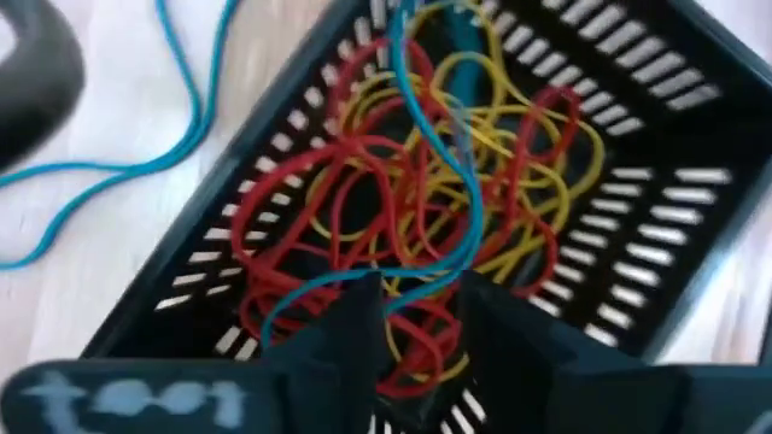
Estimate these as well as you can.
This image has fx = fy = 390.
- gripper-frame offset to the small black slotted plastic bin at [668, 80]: right by 69 millimetres, then up by 55 millimetres, then forward by 19 millimetres
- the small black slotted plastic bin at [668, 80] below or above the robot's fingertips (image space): above
